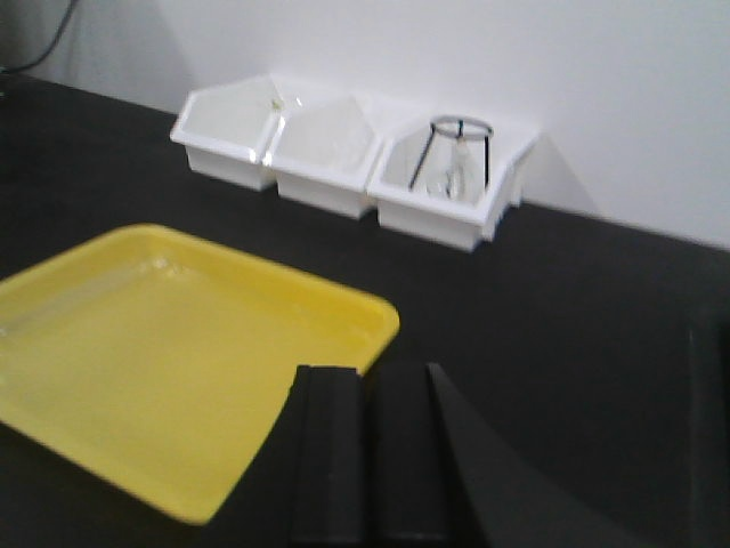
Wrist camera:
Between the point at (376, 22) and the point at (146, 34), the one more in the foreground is the point at (376, 22).
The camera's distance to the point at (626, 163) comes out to 768 mm.
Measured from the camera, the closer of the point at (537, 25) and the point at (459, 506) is the point at (459, 506).
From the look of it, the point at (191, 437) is 400 mm from the camera.
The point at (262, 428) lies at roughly 412 mm from the camera.
